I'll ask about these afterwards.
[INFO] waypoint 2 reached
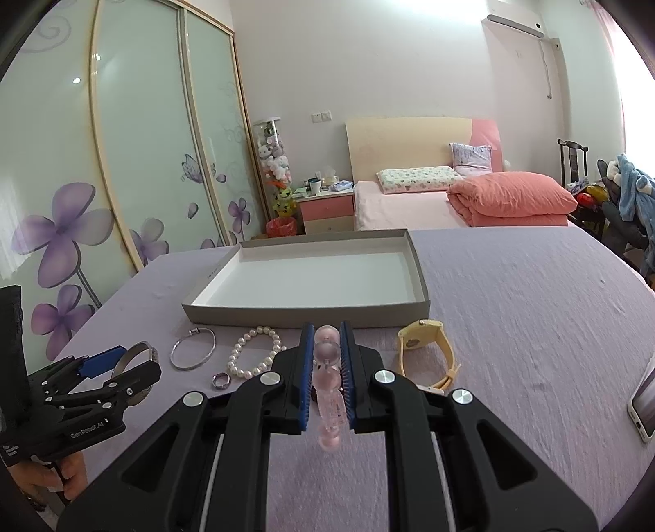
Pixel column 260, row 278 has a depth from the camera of 42 centimetres.
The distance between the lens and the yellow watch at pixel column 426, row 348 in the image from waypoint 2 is 24 centimetres.
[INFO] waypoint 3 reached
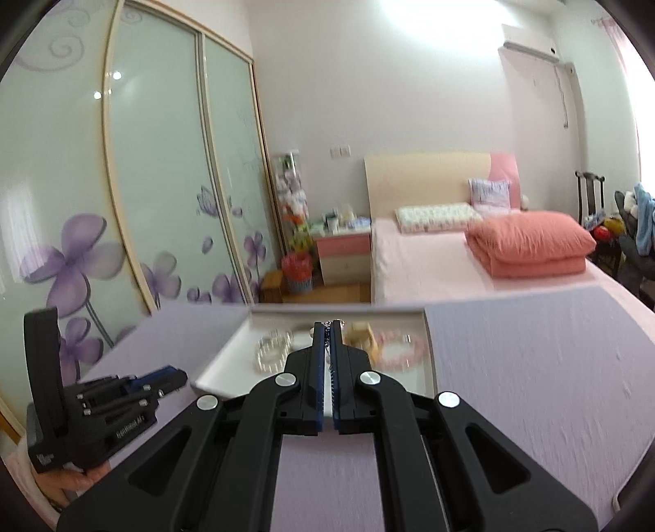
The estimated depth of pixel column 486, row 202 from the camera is 182 centimetres.
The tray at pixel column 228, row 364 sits 38 centimetres from the camera.
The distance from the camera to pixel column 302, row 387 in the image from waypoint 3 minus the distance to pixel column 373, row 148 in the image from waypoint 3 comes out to -197 centimetres.
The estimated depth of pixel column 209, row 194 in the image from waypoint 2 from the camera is 152 centimetres.
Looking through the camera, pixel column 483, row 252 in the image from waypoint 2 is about 38 centimetres away.
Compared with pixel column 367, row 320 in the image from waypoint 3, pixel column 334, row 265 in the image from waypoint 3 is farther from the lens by 172 centimetres.
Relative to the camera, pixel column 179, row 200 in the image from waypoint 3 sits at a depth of 117 centimetres.
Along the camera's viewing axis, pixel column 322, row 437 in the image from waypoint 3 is 24 centimetres out.
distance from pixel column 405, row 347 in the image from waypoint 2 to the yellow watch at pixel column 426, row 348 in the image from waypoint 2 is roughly 3 centimetres
